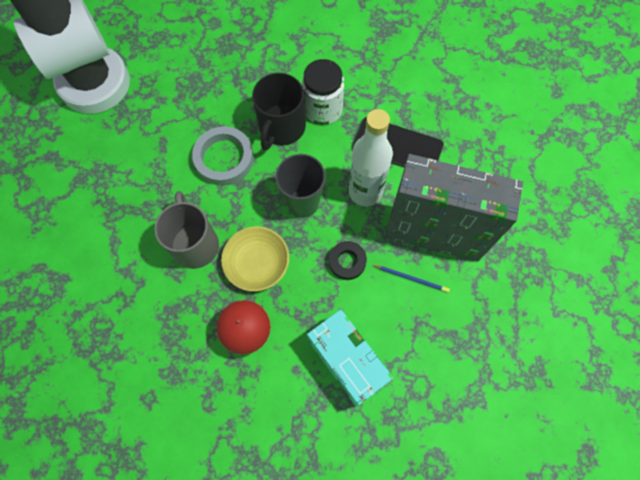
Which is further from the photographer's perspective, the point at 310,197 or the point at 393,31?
the point at 393,31

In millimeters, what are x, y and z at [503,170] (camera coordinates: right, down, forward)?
(325, -123, 935)

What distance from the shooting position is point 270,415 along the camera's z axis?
0.80m

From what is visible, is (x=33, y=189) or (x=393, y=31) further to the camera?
(x=393, y=31)

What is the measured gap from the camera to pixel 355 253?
0.87 m

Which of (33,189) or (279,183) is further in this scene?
(33,189)

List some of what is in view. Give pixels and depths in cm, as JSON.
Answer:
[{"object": "jar", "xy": [323, 91], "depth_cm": 87.1}, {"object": "cup", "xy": [301, 183], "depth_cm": 90.3}]

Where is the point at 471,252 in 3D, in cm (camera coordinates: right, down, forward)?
(24.4, 2.0, 84.8)

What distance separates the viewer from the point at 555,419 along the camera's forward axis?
798mm

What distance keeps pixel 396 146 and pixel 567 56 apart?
1.284ft

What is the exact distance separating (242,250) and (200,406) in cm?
25.5

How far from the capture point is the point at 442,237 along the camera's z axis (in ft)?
2.70

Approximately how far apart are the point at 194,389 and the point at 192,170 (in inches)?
14.87

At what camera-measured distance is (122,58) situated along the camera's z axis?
40.19 inches

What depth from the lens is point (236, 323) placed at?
77.4 cm

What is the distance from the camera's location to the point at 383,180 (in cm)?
83.7

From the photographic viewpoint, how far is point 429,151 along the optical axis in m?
0.94

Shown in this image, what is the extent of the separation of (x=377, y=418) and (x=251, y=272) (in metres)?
0.30
